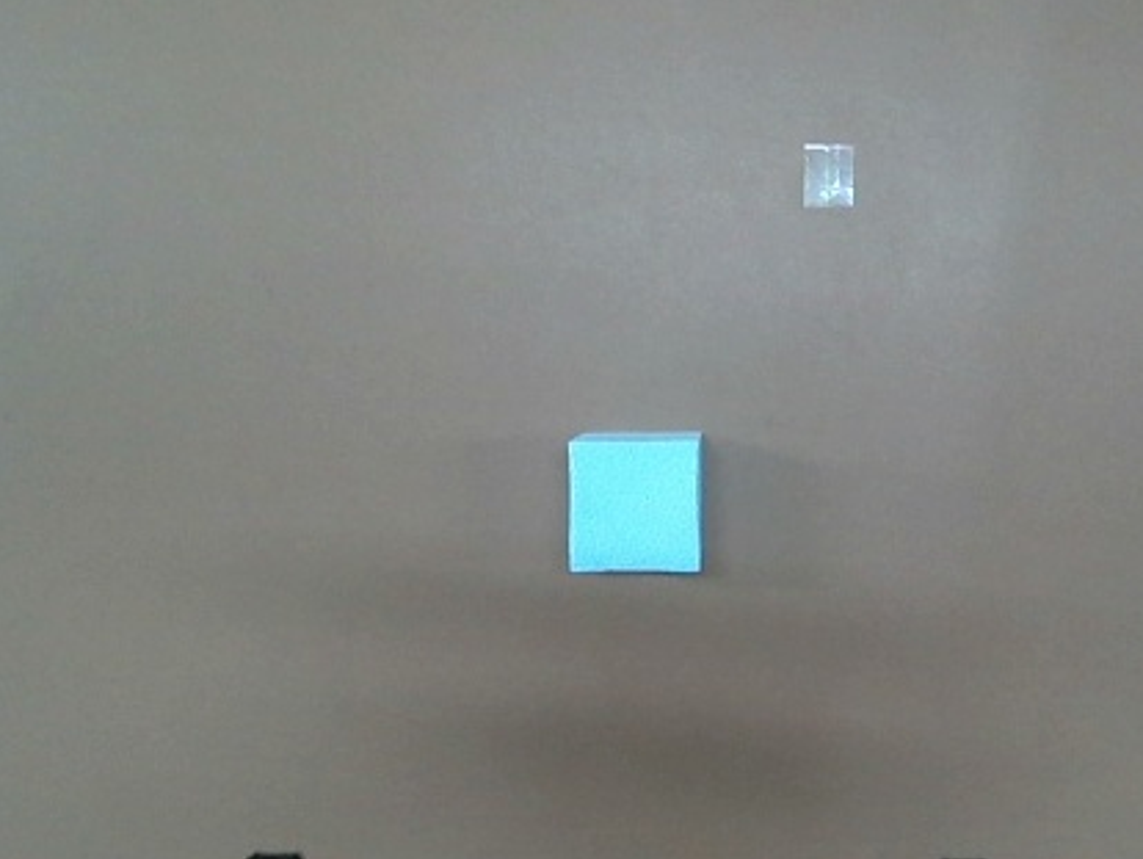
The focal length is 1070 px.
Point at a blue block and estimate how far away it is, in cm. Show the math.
Pixel: (633, 479)
Edges: (636, 435), (636, 570)
Span in pixels = 570 - 435 = 135 px
True span ≈ 6.2 cm
Distance = focal length * true span / span in pixels = 1070 * 6.2 / 135 = 49.1 cm
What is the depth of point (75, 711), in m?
0.560
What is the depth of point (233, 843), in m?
0.567
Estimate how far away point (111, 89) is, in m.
0.516
